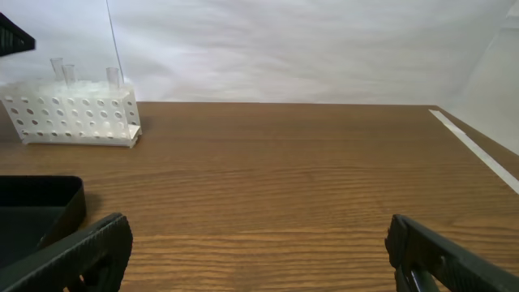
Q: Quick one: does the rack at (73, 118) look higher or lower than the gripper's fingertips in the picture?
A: In the picture, the rack at (73, 118) appears higher than the gripper's fingertips.
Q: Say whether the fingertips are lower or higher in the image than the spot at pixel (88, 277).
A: In the image, the fingertips appear higher than the spot at pixel (88, 277).
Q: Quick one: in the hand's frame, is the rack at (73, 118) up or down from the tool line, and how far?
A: The gripper's vertical error to the rack at (73, 118), expressed in its own frame, is 0.081 meters down.
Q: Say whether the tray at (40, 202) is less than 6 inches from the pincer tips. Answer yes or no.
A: No
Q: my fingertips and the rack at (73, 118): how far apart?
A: The separation between the fingertips and the rack at (73, 118) measures 0.438 meters.
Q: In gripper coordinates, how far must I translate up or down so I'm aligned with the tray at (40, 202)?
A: The up/down offset of the tray at (40, 202) from the tool axis, in gripper coordinates, is 0.138 meters down.
